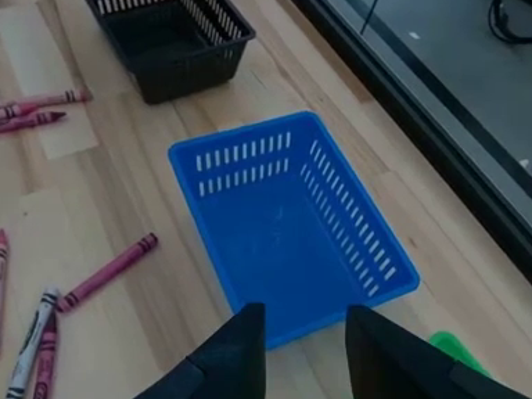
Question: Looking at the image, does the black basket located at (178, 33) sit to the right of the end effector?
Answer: No.

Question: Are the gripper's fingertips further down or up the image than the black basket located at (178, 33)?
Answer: Down.

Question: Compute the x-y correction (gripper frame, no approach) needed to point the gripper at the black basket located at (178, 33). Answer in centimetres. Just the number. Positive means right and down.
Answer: [-10.0, -9.5]

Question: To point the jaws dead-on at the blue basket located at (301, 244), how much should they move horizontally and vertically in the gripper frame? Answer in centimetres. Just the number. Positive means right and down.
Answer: [1.5, 6.3]

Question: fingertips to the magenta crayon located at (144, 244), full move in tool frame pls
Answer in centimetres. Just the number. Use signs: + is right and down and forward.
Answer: [-9.8, 5.7, 20.6]

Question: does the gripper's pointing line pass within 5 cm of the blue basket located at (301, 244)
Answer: No.

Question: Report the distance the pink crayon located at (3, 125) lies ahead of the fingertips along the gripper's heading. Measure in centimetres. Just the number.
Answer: 27.9

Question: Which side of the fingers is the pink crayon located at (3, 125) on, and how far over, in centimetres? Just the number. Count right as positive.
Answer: -22.5

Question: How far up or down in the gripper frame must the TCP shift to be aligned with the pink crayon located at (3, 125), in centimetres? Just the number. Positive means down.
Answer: -1.9

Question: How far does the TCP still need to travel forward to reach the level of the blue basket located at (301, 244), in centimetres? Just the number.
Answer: 22.4

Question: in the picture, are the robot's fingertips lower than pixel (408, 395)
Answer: No.

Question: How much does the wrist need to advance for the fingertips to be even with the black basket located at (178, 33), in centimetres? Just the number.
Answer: 39.6

